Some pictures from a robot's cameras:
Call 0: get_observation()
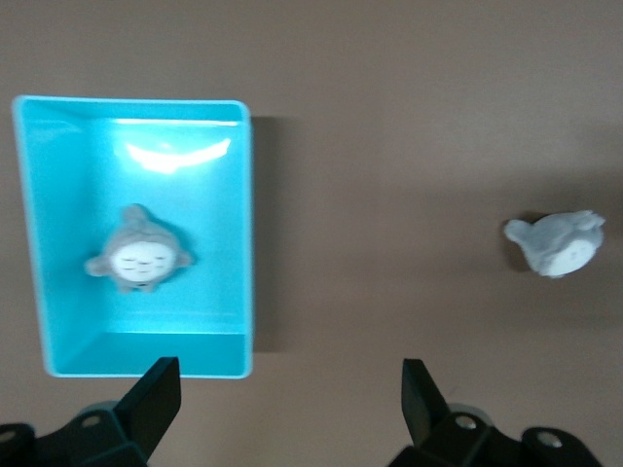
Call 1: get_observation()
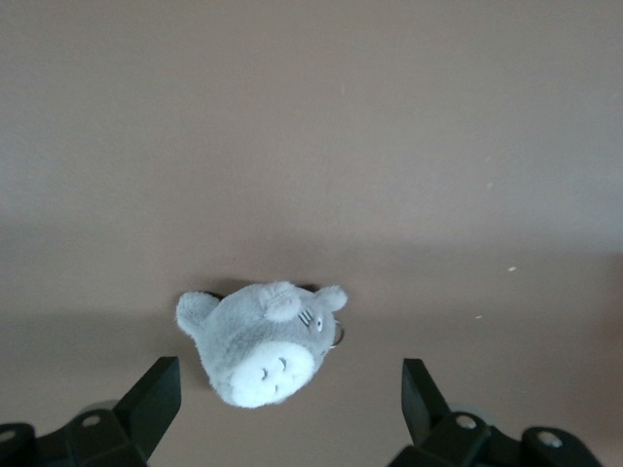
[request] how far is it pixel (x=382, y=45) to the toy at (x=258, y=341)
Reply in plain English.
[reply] The distance is about 250 millimeters.
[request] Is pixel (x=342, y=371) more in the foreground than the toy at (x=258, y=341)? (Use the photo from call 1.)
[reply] No
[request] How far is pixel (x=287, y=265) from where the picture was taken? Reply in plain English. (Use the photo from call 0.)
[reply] 535 millimeters.
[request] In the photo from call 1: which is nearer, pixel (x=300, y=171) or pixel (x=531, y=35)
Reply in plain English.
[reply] Pixel (x=300, y=171), it seems.
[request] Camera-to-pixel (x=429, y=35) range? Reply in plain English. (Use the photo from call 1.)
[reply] I'd say 318 millimeters.
